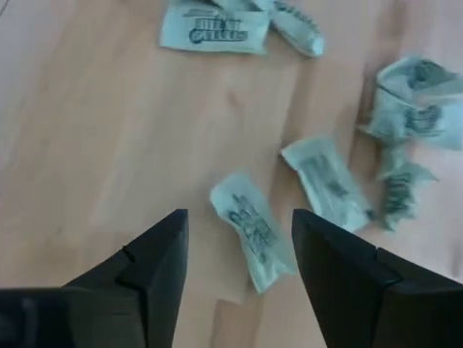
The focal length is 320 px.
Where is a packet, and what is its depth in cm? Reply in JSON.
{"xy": [255, 241], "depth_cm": 16.3}
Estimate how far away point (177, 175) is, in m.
0.168
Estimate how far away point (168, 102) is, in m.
0.173
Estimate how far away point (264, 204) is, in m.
0.172
